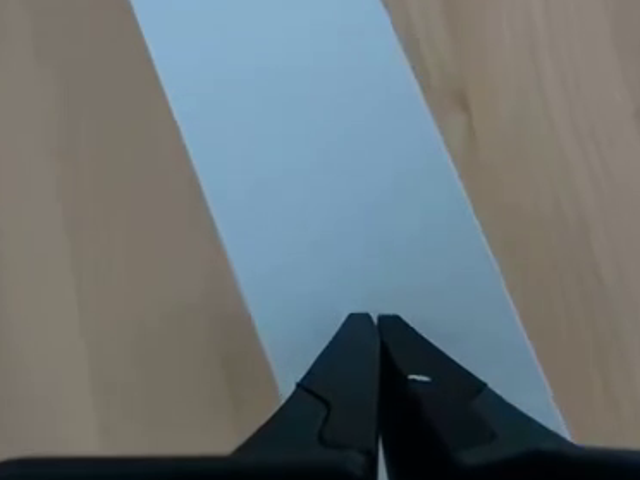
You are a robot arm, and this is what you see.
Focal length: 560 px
1. Which one is closer up, point (x=186, y=319) or the duct located at (x=310, y=169)?
The closer one is the duct located at (x=310, y=169).
2. Could you estimate how far point (x=140, y=160) is from the camera? Measure in metres.
Somewhere near 0.177 meters.
3. How far back from the lens is point (x=341, y=102)? Measure in metres.
0.122 meters or so.
4. Does point (x=26, y=217) lie farther from the camera than point (x=269, y=152)? (yes/no)
Yes.
5. Say how much deeper point (x=164, y=320) sits than point (x=295, y=97). Measure in metres.
By about 0.051 meters.
